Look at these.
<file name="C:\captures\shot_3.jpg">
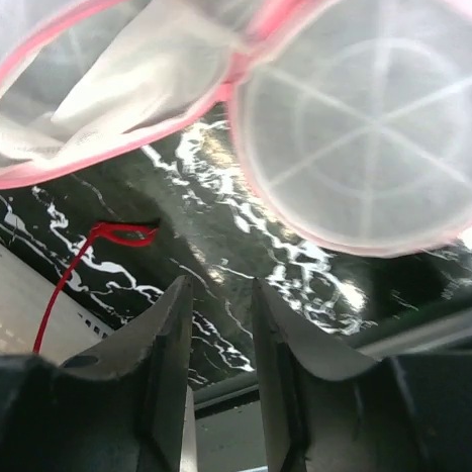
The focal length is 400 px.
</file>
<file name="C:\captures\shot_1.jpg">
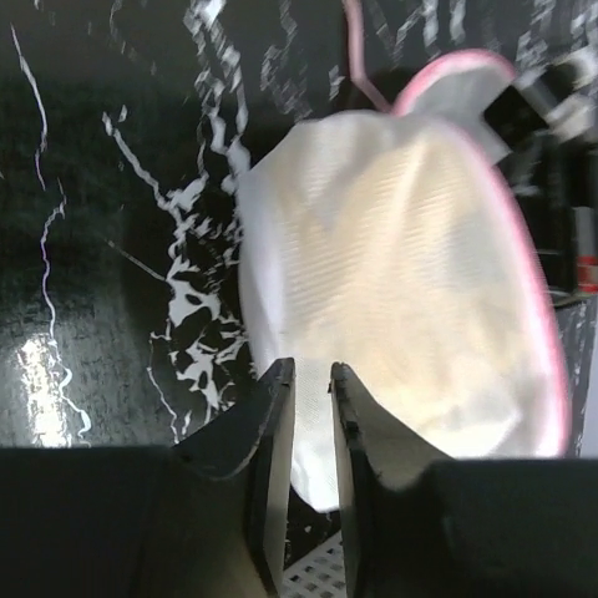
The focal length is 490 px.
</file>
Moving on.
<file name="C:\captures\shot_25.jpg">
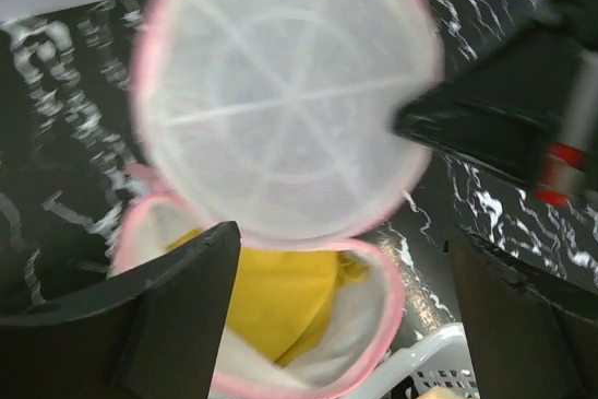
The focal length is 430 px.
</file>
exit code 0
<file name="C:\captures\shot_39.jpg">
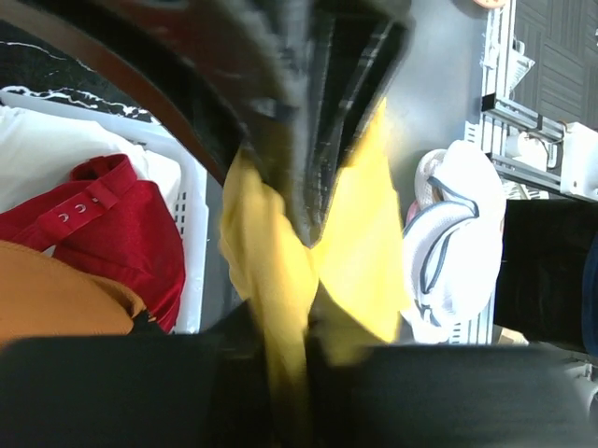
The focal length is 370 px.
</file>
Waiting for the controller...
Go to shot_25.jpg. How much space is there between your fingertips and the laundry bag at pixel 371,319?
17.1 cm
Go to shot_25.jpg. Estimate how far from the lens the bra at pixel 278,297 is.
30.8 cm
